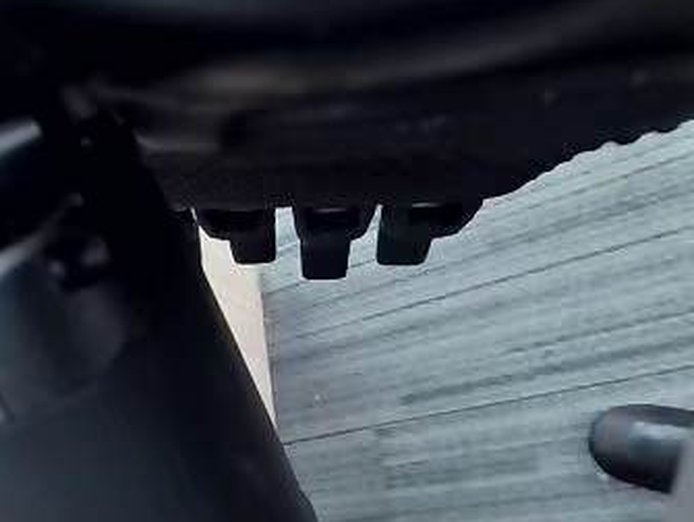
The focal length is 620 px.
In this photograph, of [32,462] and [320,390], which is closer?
[32,462]

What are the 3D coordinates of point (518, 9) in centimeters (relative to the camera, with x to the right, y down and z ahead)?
(1.2, -1.7, 4.9)

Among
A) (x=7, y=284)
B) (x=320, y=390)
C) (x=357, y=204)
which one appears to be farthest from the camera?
(x=320, y=390)

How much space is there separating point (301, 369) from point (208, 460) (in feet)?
2.148

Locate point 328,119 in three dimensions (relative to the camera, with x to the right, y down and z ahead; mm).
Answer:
(-2, -12, 55)

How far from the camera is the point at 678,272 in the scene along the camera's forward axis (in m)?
0.594

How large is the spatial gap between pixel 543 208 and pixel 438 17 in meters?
0.631

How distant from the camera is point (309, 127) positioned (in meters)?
0.056

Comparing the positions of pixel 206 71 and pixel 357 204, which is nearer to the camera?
pixel 206 71

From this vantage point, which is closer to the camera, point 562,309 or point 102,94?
point 102,94

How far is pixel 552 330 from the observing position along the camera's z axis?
2.026ft

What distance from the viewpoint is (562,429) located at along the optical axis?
58.9 centimetres

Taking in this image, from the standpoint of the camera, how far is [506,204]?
0.668 metres

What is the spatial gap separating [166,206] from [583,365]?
1.947 ft

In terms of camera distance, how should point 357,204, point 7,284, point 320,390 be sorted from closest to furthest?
1. point 7,284
2. point 357,204
3. point 320,390

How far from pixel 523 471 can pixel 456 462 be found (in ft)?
0.194

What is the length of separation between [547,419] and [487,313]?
0.374 feet

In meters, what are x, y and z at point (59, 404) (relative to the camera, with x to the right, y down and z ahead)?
(-0.024, 0.012, 0.049)

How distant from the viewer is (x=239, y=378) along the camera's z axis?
65 millimetres

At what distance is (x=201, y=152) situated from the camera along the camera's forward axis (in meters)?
0.060

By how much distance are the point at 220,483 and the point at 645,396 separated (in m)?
0.588

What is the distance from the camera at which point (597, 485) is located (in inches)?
22.30

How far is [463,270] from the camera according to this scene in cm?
66.6
